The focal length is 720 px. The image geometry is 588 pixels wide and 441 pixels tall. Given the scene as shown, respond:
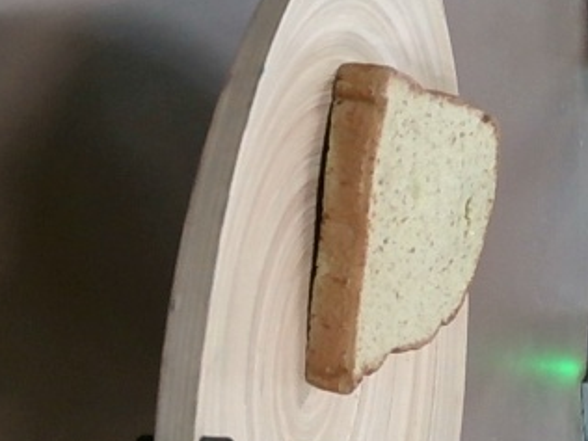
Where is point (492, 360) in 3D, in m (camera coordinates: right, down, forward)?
(0.186, 0.133, 0.701)

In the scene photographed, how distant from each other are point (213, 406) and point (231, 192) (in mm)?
70

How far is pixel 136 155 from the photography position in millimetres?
273

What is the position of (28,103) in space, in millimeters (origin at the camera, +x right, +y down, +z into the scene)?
(-86, -38, 229)

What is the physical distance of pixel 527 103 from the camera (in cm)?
77.6

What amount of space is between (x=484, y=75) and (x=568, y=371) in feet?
1.819

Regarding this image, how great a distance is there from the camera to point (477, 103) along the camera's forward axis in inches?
24.76

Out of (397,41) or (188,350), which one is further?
(397,41)

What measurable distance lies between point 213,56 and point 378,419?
0.572 ft

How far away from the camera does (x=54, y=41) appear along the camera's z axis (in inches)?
9.34

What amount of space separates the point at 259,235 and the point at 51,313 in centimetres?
8.1

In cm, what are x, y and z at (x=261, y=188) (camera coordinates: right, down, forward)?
(-1.0, -0.9, 21.0)

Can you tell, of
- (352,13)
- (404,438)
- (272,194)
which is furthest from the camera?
(404,438)

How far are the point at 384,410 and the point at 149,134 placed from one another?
0.523 ft

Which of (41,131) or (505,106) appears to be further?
(505,106)

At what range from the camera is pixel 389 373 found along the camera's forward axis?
0.332 meters

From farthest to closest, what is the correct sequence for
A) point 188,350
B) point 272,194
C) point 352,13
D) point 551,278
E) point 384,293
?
point 551,278, point 384,293, point 352,13, point 272,194, point 188,350

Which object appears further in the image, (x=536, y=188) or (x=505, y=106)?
(x=536, y=188)

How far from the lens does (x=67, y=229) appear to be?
0.244m

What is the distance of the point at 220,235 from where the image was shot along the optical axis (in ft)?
0.472

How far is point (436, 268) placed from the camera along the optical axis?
31.6 cm

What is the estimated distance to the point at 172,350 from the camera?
5.47 inches
